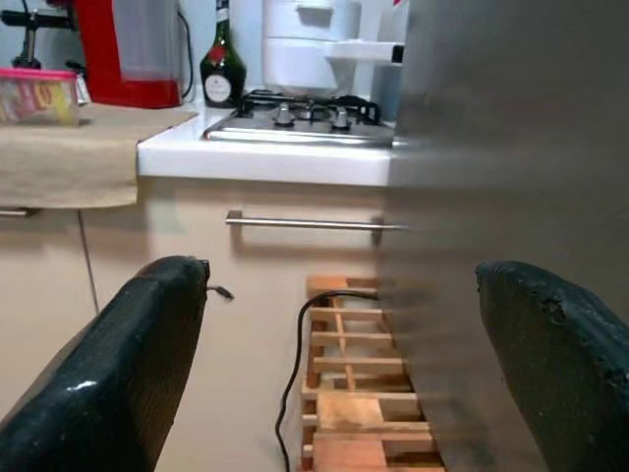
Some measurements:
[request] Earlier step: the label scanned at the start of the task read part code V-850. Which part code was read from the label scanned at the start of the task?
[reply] The part code read from the label was V-850.
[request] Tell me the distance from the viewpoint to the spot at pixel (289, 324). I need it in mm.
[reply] 537
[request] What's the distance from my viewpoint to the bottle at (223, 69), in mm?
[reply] 810
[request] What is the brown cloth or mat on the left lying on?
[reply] The white countertop
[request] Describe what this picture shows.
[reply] A gripper's two dark fingers frame a kitchen with a gas stove, a bottle and a red appliance on a white counter, cream cabinets below, and a slatted wooden object beside a grey metallic panel.
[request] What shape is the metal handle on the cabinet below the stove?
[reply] It is a long, straight, thin bar.
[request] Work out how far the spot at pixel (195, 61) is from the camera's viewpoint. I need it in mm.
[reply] 866
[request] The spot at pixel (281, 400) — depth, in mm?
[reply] 583
